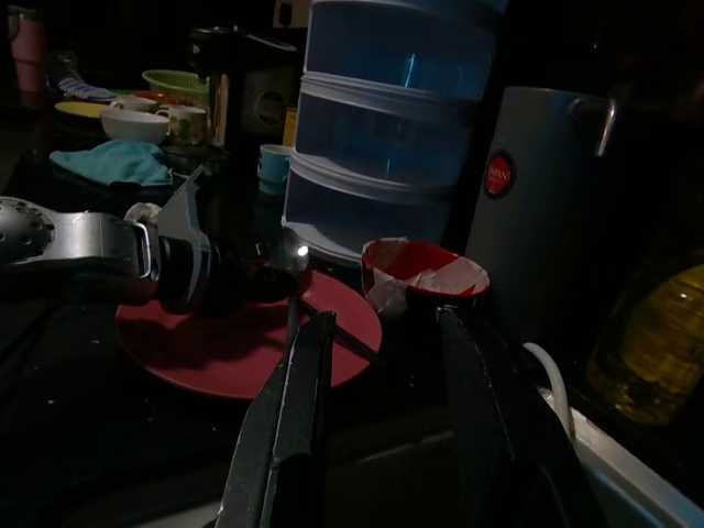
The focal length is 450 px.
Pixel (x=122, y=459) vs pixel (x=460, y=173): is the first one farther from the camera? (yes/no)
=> no
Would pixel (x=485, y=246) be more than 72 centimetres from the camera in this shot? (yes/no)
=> no
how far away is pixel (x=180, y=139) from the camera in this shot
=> 101.5 centimetres
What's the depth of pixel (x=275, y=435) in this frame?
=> 6.9 centimetres
